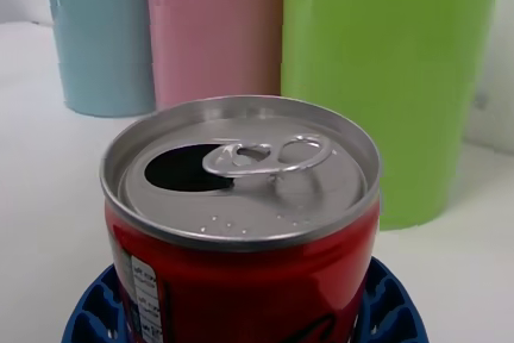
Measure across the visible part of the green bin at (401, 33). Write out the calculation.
Actual size ≈ 14.1 cm
Edges: (282, 69), (474, 75)
Size in pixels = √((474 - 282)² + (75 - 69)²) = 192 px
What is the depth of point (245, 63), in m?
0.425
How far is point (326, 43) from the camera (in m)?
0.326
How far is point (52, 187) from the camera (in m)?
0.402
